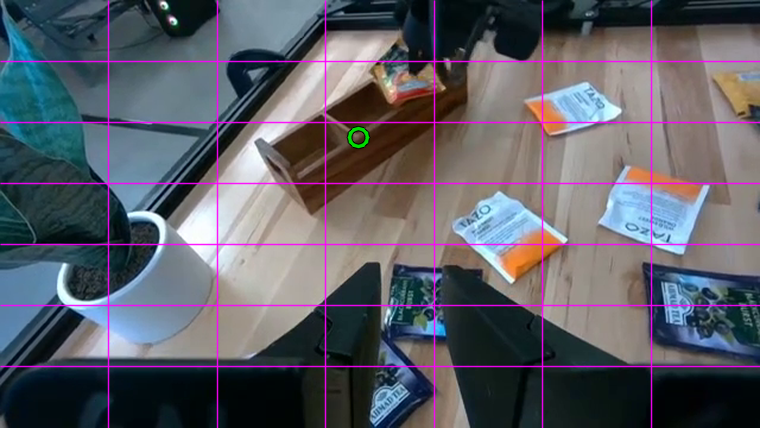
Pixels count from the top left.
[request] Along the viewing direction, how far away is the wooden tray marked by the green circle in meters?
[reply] ~0.391 m.
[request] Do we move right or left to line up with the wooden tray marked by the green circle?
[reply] Left.
